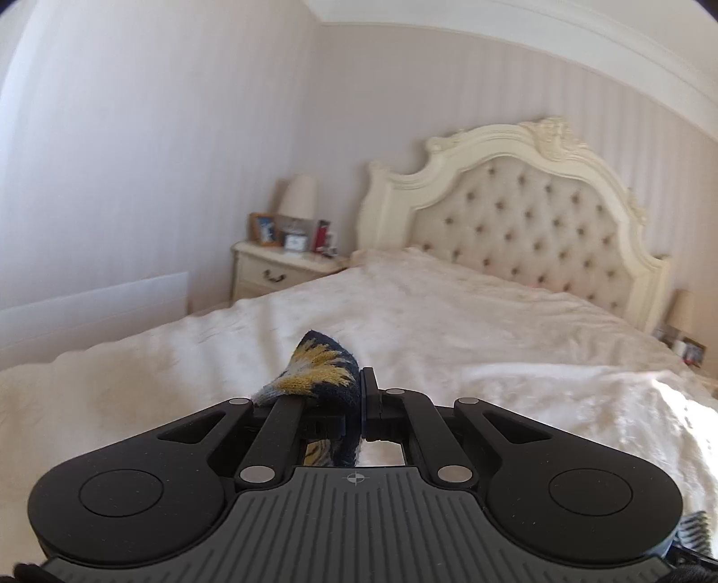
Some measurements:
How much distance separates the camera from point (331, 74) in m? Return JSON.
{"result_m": 1.71}

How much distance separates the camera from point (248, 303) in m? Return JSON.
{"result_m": 0.67}

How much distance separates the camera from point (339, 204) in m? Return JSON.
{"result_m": 1.85}

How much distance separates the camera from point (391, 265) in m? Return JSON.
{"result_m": 1.34}

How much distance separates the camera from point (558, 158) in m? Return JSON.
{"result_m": 1.41}

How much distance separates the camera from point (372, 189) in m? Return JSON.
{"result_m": 1.73}

